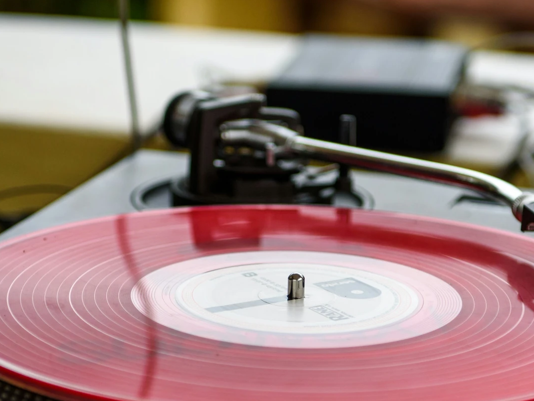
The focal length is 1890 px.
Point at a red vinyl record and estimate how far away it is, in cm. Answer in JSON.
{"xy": [280, 348], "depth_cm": 73.2}
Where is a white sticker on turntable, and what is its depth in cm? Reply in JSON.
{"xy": [304, 319], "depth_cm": 77.1}
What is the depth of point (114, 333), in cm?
74.1
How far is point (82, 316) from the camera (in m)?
0.758
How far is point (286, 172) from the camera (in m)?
0.951
